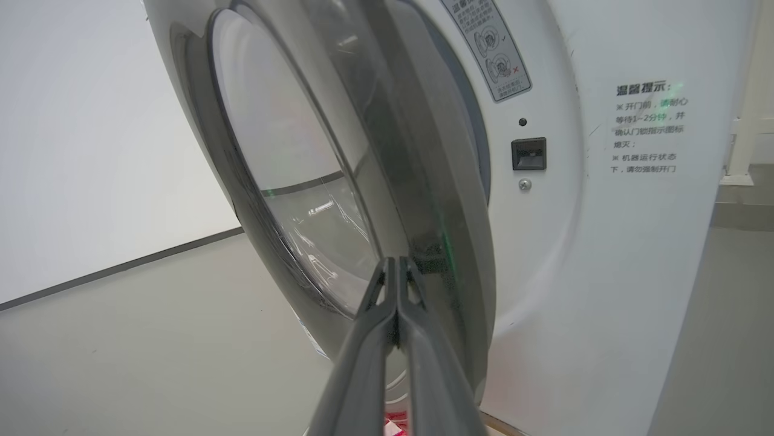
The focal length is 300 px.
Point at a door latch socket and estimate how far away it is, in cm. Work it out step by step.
Position in the image: (530, 153)
Opposite edges: (528, 139), (530, 170)
Size in the image = sqrt((530 - 528)^2 + (170 - 139)^2) = 31 px
True size ≈ 2.1 cm
Distance = focal length * true size / size in the image = 300 * 2.1 / 31 = 20.3 cm
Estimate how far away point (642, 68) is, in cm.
13.0
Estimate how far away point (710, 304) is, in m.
0.544
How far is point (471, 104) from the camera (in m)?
0.203
